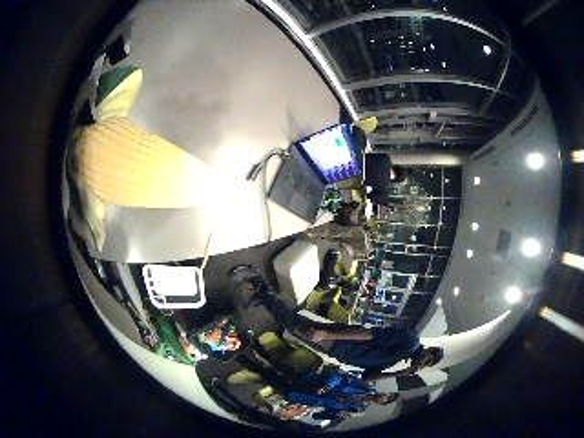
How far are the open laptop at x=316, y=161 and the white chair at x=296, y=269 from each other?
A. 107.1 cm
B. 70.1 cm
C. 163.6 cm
A. 107.1 cm
